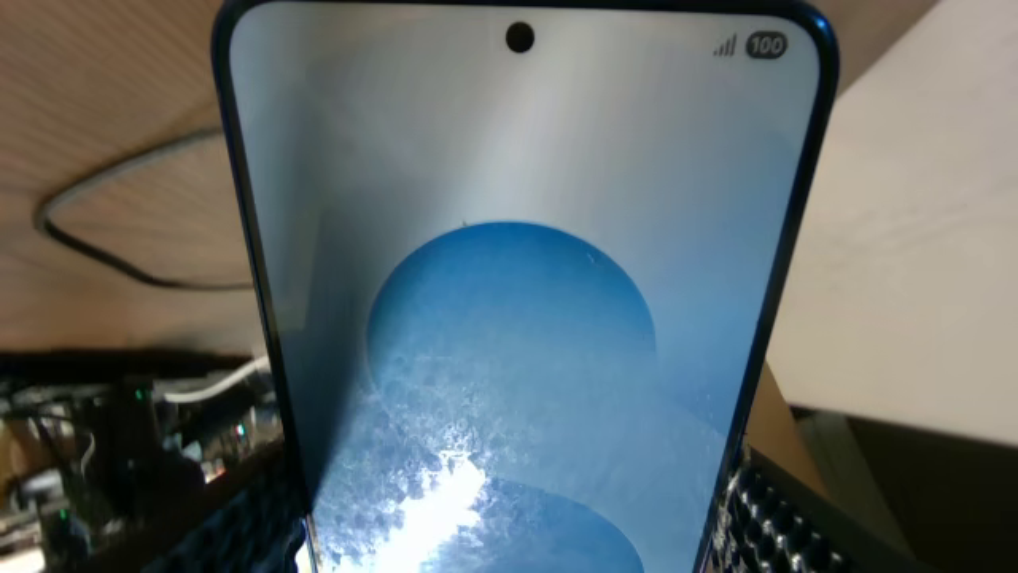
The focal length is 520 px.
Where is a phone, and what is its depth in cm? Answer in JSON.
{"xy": [525, 167], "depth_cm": 6.7}
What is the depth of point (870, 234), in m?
0.558
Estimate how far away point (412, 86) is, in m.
0.064
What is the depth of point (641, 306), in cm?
7.4
